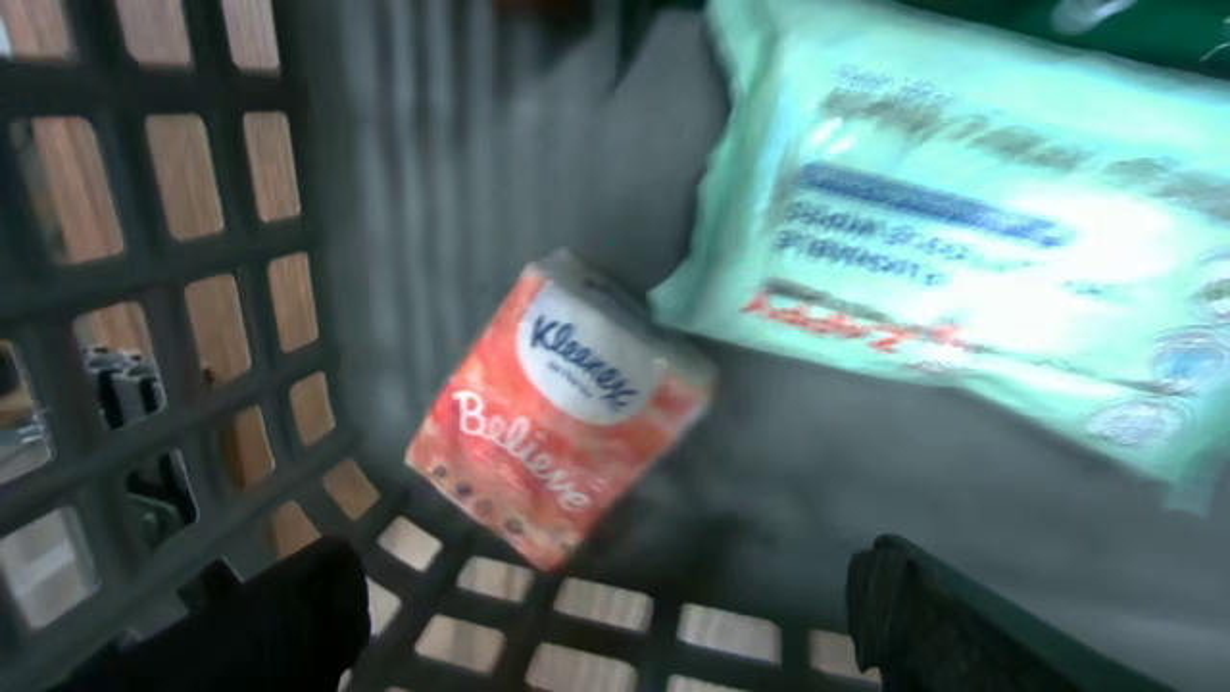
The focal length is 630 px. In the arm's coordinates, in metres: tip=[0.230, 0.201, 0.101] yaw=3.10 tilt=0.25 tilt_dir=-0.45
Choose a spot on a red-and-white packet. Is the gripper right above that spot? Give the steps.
Red-and-white packet: pixel (573, 395)
Where the gripper would land: (673, 397)
Error right in the picture ≈ -0.025 m
Error up in the picture ≈ -0.002 m
Picture right, in the arm's axes = (cos(yaw), sin(yaw)) = (cos(3.10), sin(3.10)) = (-0.999, 0.042)
Picture up, in the arm's axes = (-sin(yaw), cos(yaw)) = (-0.042, -0.999)
Move = error right × picture right + error up × picture up = -0.025 × (-0.999, 0.042) + (-0.002) × (-0.042, -0.999) = (0.025, 0.001) m
New position = tip + move = (0.230, 0.201) + (0.025, 0.001) = (0.255, 0.202) m
Length of the move = √(0.025² + 0.001²) = 0.025 m
Lined up (within 0.02 m)? 0.025 ≥ 0.02, so no
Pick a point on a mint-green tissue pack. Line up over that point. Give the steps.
Mint-green tissue pack: pixel (963, 237)
Where the gripper would land: (673, 397)
Error right in the picture ≈ 0.060 m
Error up in the picture ≈ 0.042 m
Picture right, in the arm's axes = (cos(yaw), sin(yaw)) = (cos(3.10), sin(3.10)) = (-0.999, 0.042)
Picture up, in the arm's axes = (-sin(yaw), cos(yaw)) = (-0.042, -0.999)
Move = error right × picture right + error up × picture up = 0.060 × (-0.999, 0.042) + 0.042 × (-0.042, -0.999) = (-0.062, -0.039) m
New position = tip + move = (0.230, 0.201) + (-0.062, -0.039) = (0.168, 0.162) m
Length of the move = √((-0.062)² + (-0.039)²) = 0.073 m
Lined up before the move (within 0.02 m)? 0.073 ≥ 0.02, so no
